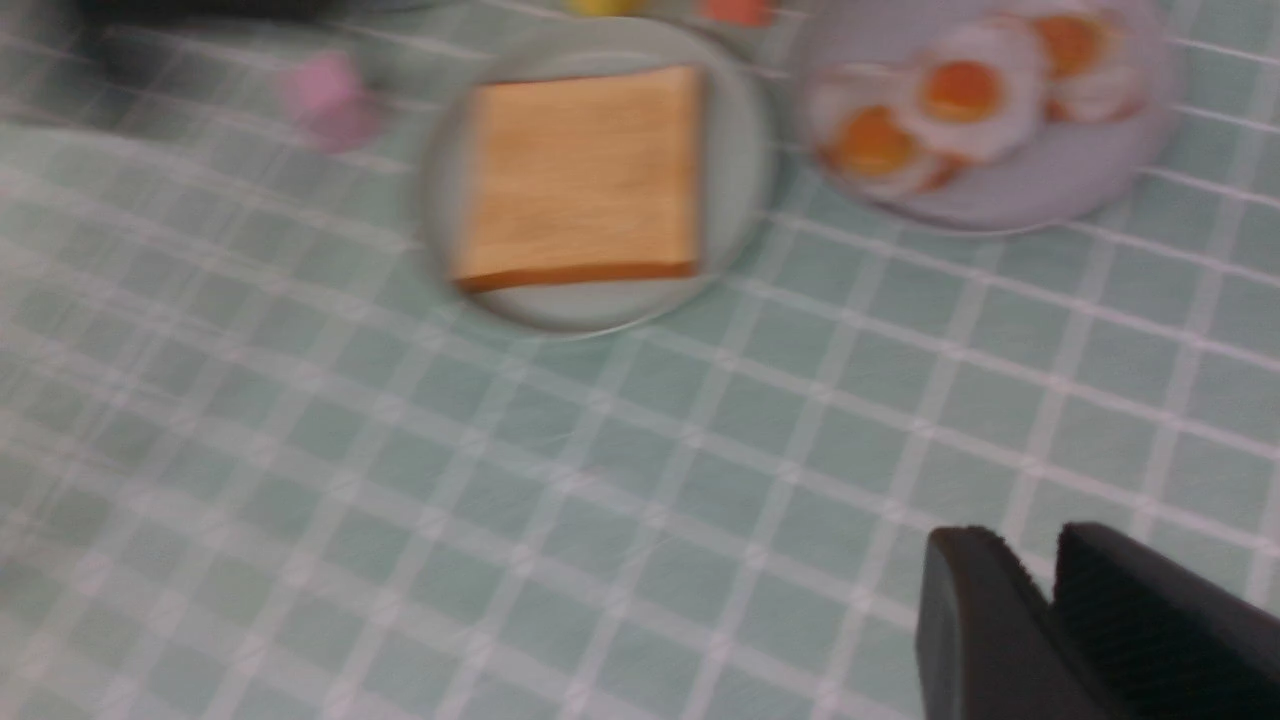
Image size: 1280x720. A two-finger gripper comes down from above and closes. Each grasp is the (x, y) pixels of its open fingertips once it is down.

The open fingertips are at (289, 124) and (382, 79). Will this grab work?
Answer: Yes

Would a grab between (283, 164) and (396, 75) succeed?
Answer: Yes

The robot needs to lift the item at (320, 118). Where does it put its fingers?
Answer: [[294, 136], [388, 93]]

